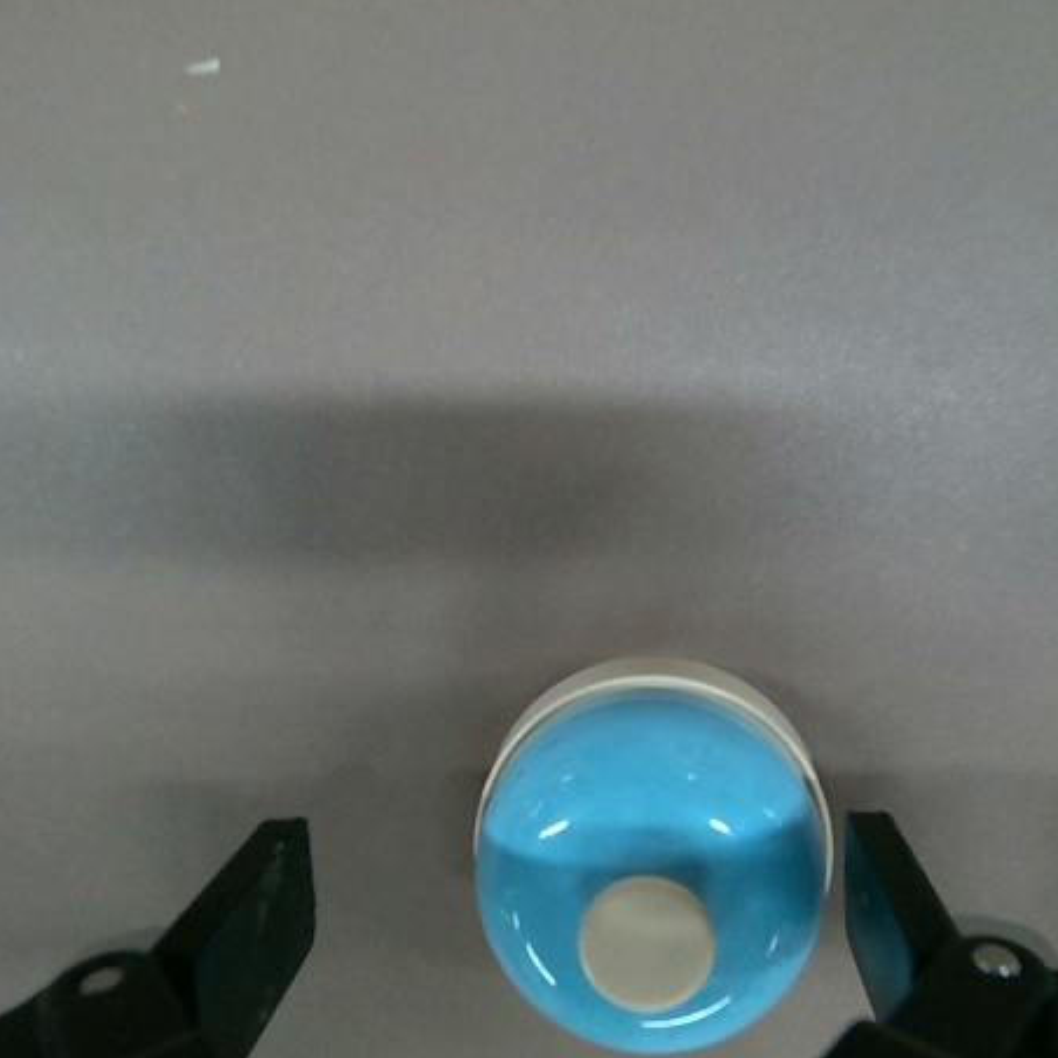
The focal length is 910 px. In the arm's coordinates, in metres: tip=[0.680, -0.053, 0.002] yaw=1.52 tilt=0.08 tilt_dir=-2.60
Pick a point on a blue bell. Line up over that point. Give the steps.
Blue bell: at (656, 883)
Going straight down, the gripper lands at: (577, 831)
Offset right in the picture ≈ 0.015 m
Offset up in the picture ≈ 0.006 m, after correcting for the viewing angle (in raw pixels, the point is below the landing spot)
Picture right, in the arm's axes = (cos(yaw), sin(yaw)) = (cos(1.52), sin(1.52)) = (0.051, 0.999)
Picture up, in the arm's axes = (-sin(yaw), cos(yaw)) = (-0.999, 0.051)
Move = offset right * picture right + offset up * picture up = 0.015 * (0.051, 0.999) + 0.006 * (-0.999, 0.051) = (-0.005, 0.015) m
New position = tip + move = (0.680, -0.053) + (-0.005, 0.015) = (0.675, -0.038) m
Length of the move = sqrt((-0.005)^2 + 0.015^2) = 0.016 m
Lined up to begin with (within 0.02 m)? 0.016 < 0.02, so yes
